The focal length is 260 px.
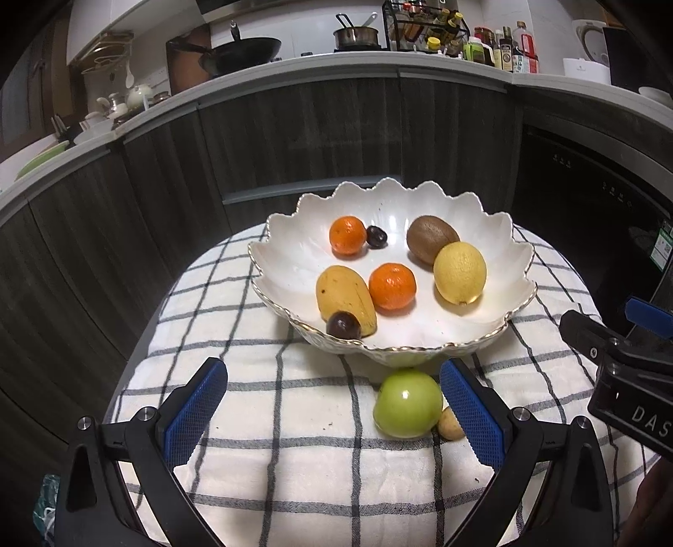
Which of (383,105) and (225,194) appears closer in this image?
(383,105)

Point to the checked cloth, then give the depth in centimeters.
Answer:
[261, 421], 17.8 centimeters

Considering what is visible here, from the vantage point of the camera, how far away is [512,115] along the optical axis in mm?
538

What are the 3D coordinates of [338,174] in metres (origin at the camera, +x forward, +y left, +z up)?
(0.738, -0.016, 0.339)

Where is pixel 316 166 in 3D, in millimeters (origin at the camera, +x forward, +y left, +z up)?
(724, 50, 360)

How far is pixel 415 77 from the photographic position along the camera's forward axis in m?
0.519

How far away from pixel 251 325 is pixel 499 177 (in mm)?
880

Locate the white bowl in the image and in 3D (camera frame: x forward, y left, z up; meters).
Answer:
[521, 268], at (0.197, -0.178, 0.016)

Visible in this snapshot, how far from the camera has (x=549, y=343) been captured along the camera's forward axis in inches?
7.52

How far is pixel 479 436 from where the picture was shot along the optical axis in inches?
2.64

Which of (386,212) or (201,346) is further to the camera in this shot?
(386,212)

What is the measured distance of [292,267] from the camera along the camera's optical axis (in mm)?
285

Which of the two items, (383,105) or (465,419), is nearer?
(465,419)

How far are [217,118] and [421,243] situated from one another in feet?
2.366

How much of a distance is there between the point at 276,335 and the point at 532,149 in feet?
2.757

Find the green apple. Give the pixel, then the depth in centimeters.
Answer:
(408,402), 14.2 centimeters

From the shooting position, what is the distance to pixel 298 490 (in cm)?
13.4

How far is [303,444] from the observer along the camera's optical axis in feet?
0.534

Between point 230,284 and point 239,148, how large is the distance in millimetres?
572

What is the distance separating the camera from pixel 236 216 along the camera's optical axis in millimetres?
828
